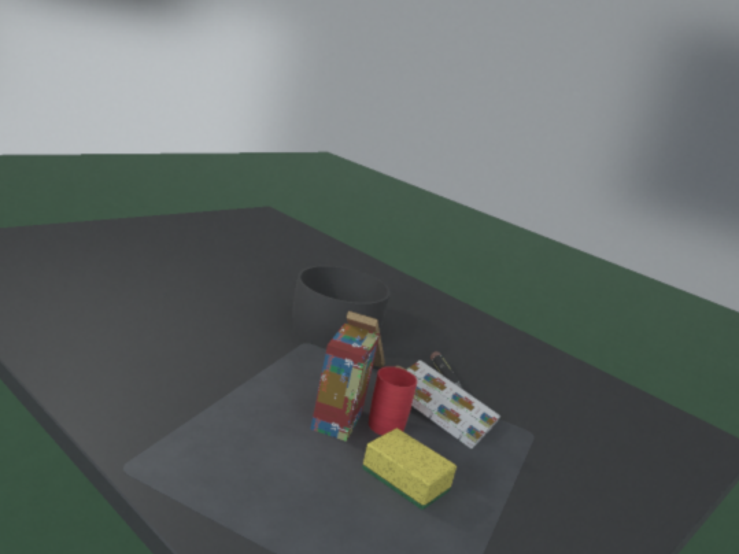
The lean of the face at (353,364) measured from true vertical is 0 degrees.
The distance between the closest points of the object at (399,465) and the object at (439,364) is 21 cm.
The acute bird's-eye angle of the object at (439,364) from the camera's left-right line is 75 degrees.
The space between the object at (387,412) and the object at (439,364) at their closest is 14 cm.
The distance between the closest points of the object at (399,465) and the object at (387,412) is 3 cm.
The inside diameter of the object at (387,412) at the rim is 5 cm.
